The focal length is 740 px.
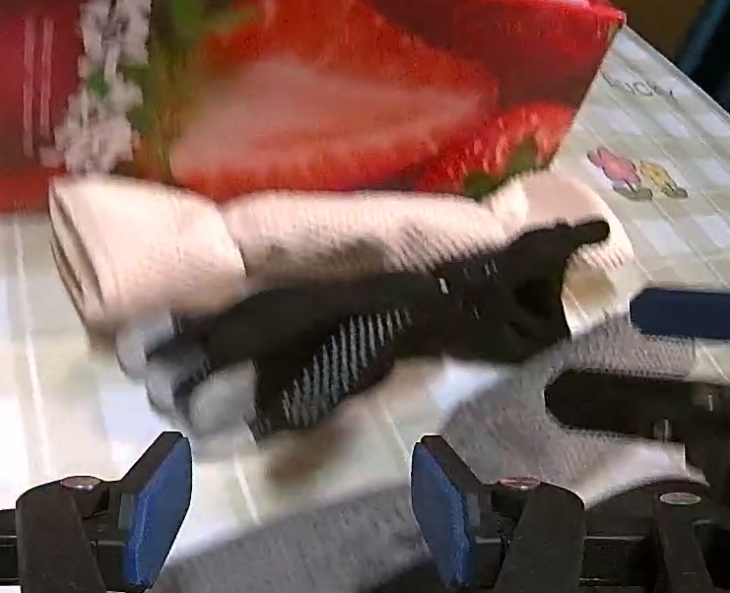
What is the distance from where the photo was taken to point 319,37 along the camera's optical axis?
0.29m

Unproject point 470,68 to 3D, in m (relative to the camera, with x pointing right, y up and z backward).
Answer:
(0.050, 0.105, -0.330)

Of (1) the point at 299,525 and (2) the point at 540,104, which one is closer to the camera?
(1) the point at 299,525

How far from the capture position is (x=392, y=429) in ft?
0.94

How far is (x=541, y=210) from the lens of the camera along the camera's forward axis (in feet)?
1.25

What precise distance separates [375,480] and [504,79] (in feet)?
0.65

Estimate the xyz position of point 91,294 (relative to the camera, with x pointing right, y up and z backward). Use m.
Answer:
(-0.101, 0.001, -0.261)

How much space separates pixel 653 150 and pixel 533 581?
521 millimetres

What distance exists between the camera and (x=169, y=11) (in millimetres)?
257

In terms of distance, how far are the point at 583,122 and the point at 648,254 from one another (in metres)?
0.14

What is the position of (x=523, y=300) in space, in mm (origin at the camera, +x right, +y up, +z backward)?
(72, -2, -331)

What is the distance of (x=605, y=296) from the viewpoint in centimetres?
38.7

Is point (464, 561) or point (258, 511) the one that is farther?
point (258, 511)

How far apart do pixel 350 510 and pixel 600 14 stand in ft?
0.85

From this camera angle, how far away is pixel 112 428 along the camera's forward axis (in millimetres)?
250

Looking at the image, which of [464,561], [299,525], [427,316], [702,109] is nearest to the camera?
[464,561]

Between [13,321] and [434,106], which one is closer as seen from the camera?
[13,321]

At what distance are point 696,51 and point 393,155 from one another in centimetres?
79.4

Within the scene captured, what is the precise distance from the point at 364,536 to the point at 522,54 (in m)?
0.23

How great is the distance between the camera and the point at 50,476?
0.23 meters

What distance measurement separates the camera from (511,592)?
0.07 m

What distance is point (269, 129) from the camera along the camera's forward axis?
1.037 feet

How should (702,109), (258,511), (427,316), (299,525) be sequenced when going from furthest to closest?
(702,109)
(427,316)
(258,511)
(299,525)
